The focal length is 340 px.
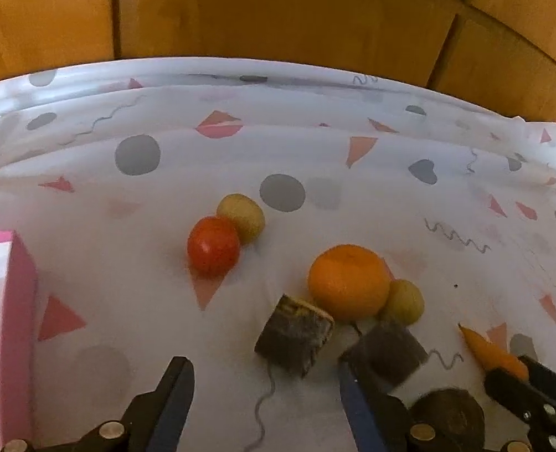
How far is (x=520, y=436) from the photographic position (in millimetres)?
132

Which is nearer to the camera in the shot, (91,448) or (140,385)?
(91,448)

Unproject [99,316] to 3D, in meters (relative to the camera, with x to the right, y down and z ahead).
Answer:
(-0.084, 0.040, 0.140)

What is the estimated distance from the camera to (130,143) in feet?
0.671

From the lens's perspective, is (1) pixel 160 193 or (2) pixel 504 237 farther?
(2) pixel 504 237

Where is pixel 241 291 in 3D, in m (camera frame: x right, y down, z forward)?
(-0.018, 0.033, 0.168)

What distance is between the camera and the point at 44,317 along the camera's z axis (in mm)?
131

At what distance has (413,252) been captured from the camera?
215 millimetres

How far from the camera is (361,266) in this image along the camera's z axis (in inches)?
6.22

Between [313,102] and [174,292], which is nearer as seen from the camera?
[174,292]

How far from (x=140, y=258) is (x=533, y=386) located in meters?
0.236

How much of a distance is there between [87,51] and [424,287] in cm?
37.0

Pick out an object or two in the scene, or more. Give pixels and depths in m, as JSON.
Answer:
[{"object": "pink-rimmed tray", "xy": [9, 287], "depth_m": 0.106}, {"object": "carrot", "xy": [490, 352], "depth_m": 0.159}, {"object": "tomato", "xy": [212, 245], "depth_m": 0.160}]

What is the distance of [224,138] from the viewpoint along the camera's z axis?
0.221m

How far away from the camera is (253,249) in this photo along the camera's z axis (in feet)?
0.621

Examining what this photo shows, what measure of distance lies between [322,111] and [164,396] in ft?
0.942

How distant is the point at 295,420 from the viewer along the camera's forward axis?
0.127m

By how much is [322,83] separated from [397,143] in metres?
0.134
